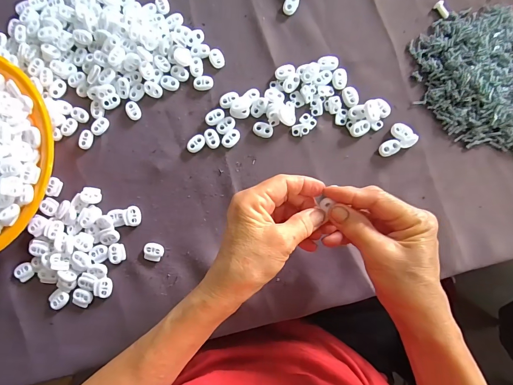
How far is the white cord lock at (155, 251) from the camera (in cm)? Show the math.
Edges: (143, 252), (164, 252)
True size ≈ 2.4 cm
Apparent size = 164 - 143 = 21 px
Focal length ≈ 310 px
Distance from the camera = focal length * true size / apparent size = 310 * 2.4 / 21 = 35.4 cm
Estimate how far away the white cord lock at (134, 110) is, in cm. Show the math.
Edges: (133, 101), (133, 120)
True size ≈ 2.2 cm
Apparent size = 120 - 101 = 19 px
Distance from the camera = focal length * true size / apparent size = 310 * 2.2 / 19 = 35.9 cm
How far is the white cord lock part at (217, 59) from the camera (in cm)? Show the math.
Edges: (216, 48), (216, 68)
True size ≈ 2.3 cm
Apparent size = 68 - 48 = 20 px
Distance from the camera = focal length * true size / apparent size = 310 * 2.3 / 20 = 35.6 cm
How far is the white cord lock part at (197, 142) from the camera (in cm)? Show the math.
Edges: (195, 135), (195, 153)
True size ≈ 2.0 cm
Apparent size = 153 - 135 = 18 px
Distance from the camera = focal length * true size / apparent size = 310 * 2.0 / 18 = 34.4 cm
